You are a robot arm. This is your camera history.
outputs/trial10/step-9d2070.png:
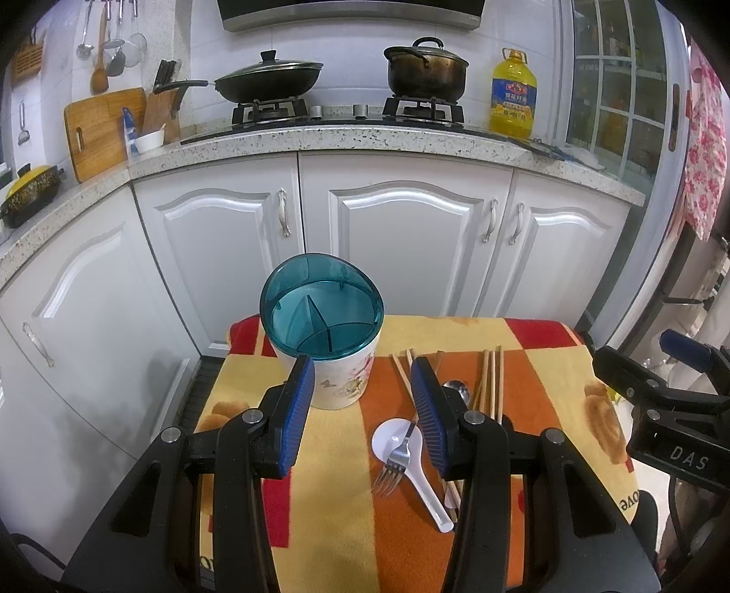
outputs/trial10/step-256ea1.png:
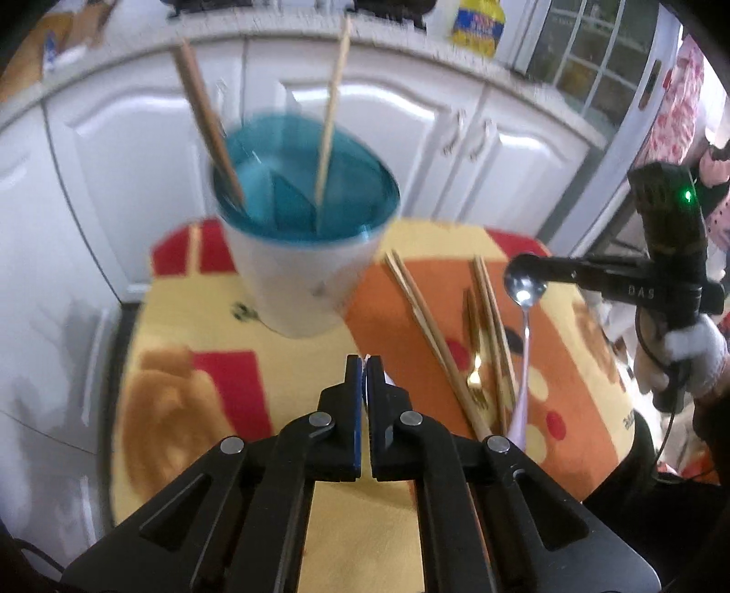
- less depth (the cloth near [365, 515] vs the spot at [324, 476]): The spot at [324, 476].
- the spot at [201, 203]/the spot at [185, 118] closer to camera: The spot at [185, 118].
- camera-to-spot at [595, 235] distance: 68.2 cm.
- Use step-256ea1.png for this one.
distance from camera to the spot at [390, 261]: 30.0 cm.
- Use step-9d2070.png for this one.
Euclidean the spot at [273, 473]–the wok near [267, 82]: 79.6 cm.
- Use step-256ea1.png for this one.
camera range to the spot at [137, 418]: 15.0 cm.
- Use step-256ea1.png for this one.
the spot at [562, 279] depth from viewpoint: 17.5 cm.
